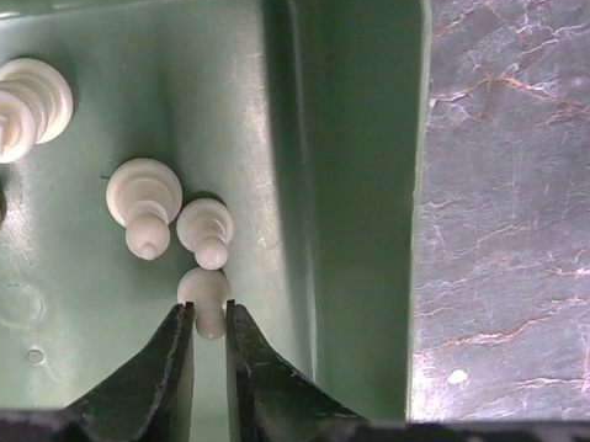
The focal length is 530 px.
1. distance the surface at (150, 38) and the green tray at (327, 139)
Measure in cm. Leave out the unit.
5.0
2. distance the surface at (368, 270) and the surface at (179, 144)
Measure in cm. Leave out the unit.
5.8
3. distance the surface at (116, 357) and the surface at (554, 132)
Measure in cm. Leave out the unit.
14.8
